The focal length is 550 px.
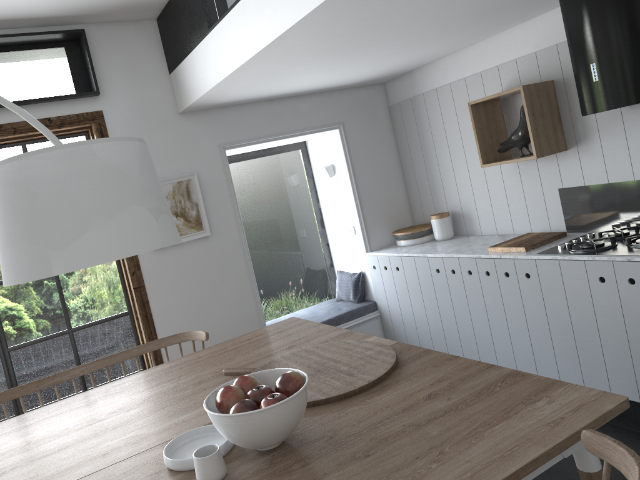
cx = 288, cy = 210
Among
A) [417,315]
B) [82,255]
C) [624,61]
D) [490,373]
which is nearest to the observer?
[82,255]

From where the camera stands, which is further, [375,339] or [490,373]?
[375,339]

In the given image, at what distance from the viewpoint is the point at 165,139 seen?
13.0ft

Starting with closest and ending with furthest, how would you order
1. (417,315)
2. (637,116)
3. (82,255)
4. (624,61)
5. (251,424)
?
(82,255) < (251,424) < (624,61) < (637,116) < (417,315)

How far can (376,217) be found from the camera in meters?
4.77

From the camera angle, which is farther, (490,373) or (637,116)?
(637,116)

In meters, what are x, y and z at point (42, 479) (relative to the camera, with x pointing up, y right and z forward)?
(-0.85, -0.77, 1.73)

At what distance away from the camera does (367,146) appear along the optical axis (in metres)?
4.76

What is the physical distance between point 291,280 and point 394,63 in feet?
6.96

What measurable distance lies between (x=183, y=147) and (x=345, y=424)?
2.79 m

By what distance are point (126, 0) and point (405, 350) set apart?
2.78m

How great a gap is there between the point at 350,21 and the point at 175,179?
1.88 metres

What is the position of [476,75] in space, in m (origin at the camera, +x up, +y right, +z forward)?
(0.97, 1.36, 3.98)

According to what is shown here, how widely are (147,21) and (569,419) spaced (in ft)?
11.9

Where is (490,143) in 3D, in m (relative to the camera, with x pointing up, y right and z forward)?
(0.46, 1.39, 3.78)

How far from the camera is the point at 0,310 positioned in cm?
356

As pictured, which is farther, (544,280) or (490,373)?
(544,280)

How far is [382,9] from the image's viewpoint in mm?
2494

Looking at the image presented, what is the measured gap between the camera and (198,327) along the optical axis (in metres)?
3.99

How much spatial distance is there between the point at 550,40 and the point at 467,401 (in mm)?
2685

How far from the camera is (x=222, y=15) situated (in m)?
3.02

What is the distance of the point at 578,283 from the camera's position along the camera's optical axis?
9.81ft

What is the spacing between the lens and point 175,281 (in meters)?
3.94
